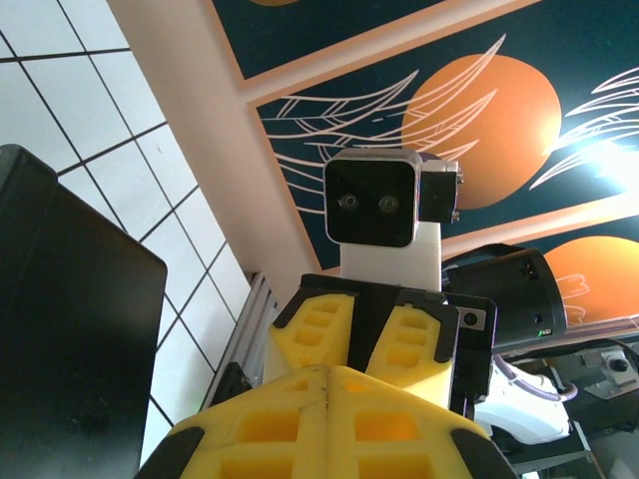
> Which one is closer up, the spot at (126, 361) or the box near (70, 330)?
the box near (70, 330)
